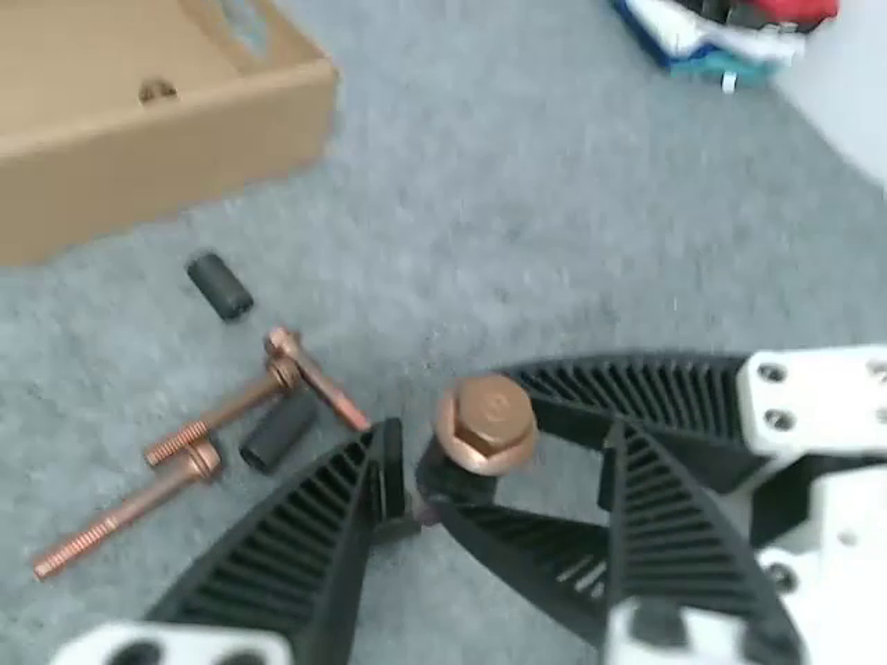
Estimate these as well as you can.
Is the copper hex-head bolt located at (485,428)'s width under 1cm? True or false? false
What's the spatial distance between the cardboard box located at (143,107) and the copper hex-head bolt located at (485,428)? 23.9cm
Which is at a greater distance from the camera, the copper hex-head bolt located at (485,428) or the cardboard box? the cardboard box
